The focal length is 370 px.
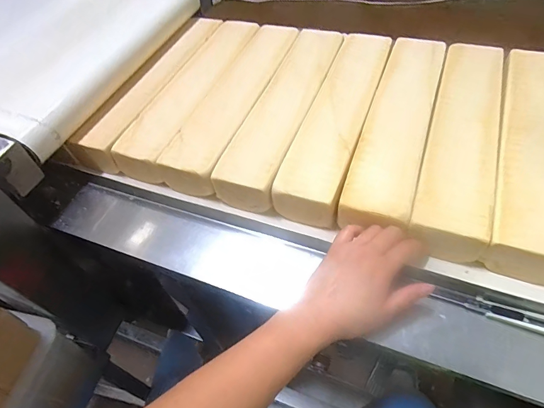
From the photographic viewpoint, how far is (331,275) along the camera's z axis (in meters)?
0.360

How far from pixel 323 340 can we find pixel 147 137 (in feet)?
1.132

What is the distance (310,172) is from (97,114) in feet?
1.085

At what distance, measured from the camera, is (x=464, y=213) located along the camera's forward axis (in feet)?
1.251

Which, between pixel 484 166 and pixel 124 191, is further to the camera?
pixel 124 191

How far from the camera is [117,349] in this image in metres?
1.200

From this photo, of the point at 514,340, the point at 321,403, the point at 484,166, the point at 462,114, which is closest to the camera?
the point at 514,340

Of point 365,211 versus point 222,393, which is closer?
point 222,393

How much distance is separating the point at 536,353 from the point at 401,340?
118 millimetres

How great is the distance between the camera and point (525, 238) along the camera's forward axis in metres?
0.360

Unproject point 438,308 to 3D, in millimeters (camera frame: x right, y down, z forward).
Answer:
(166, 105, 368)

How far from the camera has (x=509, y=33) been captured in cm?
216.5

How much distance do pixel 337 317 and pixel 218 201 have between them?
23.0cm

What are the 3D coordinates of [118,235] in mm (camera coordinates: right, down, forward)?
(-189, 39, 454)

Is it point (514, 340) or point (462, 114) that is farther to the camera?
point (462, 114)

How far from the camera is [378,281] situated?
34.8 cm

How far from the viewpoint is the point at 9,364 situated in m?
0.465

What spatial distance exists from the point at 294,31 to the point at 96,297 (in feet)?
1.841

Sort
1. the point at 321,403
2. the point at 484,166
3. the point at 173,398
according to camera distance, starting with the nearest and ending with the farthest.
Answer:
the point at 173,398 < the point at 484,166 < the point at 321,403

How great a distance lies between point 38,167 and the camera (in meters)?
0.469

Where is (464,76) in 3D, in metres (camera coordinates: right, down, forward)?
(0.270, -0.179, 0.518)

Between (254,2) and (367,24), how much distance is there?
75.7 centimetres

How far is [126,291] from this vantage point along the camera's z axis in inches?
25.62
